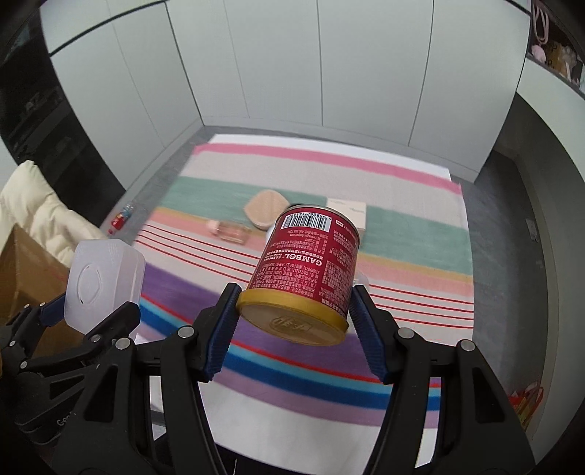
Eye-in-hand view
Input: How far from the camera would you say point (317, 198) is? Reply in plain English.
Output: The distance from the camera to point (317, 198) is 36.0 centimeters.
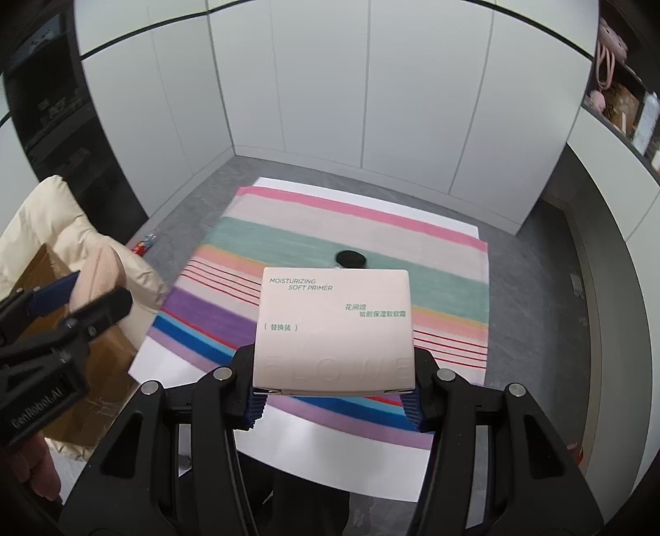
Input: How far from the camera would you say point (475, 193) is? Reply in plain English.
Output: The distance from the camera to point (475, 193) is 107.1 centimeters.
